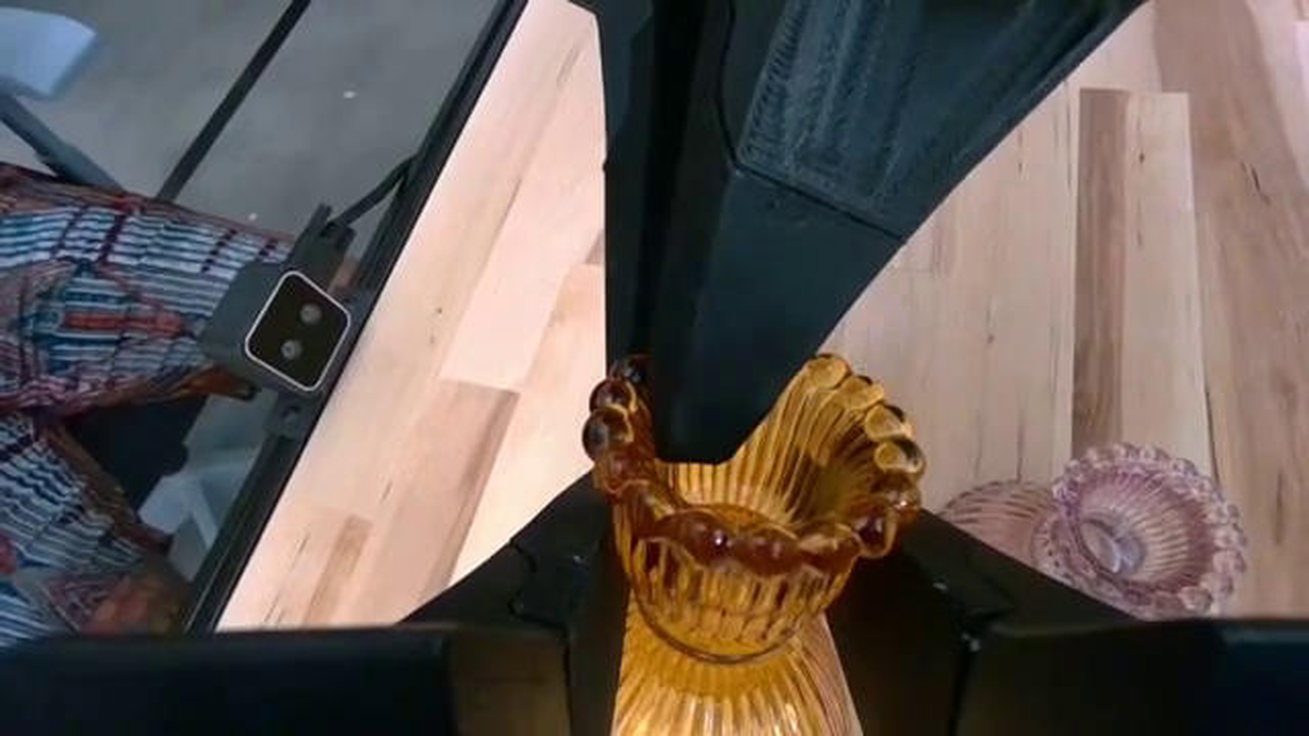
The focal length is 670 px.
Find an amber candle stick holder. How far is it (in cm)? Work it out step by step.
Location: (747, 532)
Opposite edges: (616, 544), (892, 544)
Span in the image = 892 - 616 = 276 px
True span ≈ 3.1 cm
Depth = focal length * true span / span in the image = 670 * 3.1 / 276 = 7.5 cm
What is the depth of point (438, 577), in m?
0.270
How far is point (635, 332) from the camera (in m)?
0.086
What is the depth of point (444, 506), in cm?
28.4
